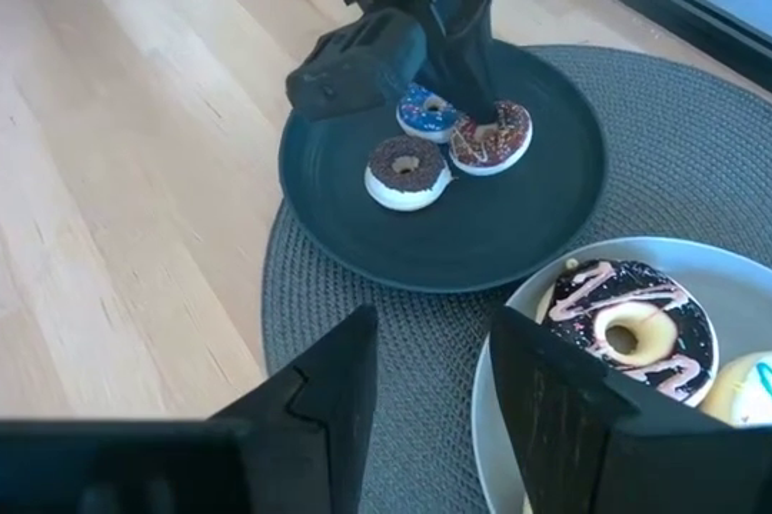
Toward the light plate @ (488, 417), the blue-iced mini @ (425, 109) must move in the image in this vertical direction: down.
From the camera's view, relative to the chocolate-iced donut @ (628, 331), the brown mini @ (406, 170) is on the left.
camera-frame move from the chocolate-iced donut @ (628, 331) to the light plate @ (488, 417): 2.9 in to the left, 1.5 in down and 0.6 in back
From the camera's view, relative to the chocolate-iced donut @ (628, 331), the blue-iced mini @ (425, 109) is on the left.
